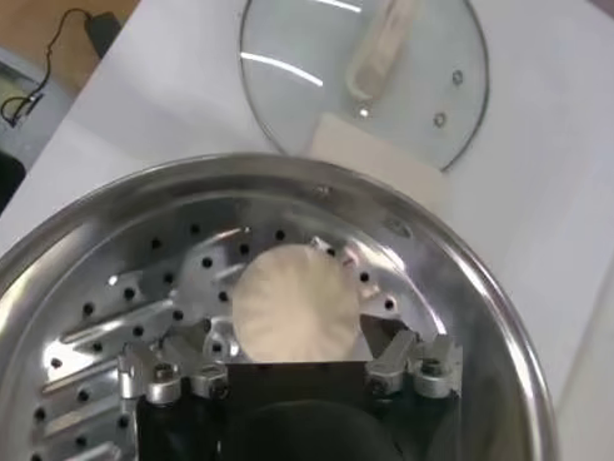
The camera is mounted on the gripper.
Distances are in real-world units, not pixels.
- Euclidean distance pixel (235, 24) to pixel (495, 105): 311 mm
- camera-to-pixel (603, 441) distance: 481 mm
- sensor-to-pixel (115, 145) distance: 388 mm
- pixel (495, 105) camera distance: 499 mm
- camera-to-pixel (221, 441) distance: 125 mm
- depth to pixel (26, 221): 361 mm
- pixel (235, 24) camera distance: 432 mm
